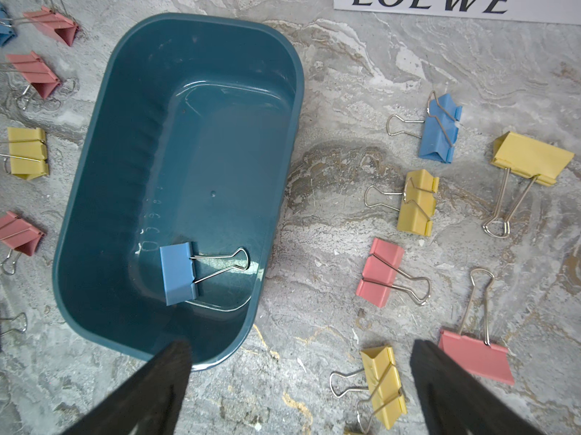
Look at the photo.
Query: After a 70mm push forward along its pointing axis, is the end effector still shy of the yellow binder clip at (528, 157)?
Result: yes
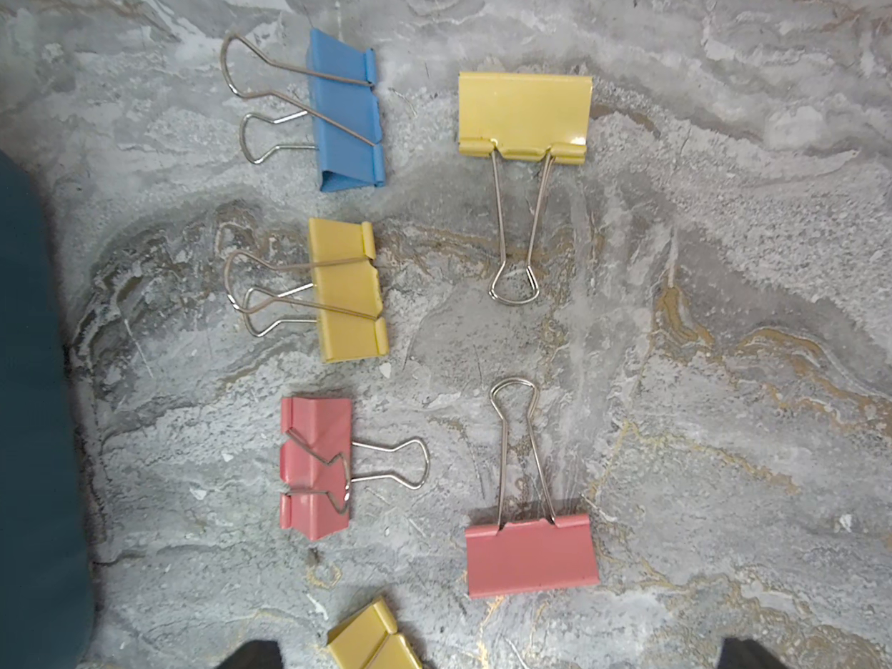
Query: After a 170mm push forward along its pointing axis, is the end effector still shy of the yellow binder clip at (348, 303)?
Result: no
